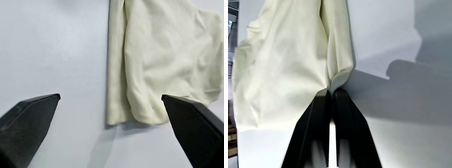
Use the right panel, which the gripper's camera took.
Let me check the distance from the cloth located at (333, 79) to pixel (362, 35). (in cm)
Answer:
About 4.3 cm.
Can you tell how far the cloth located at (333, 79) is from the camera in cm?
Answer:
About 8.9 cm.
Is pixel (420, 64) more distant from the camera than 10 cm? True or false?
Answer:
False.
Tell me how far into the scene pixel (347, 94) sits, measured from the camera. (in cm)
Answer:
About 7.7 cm.
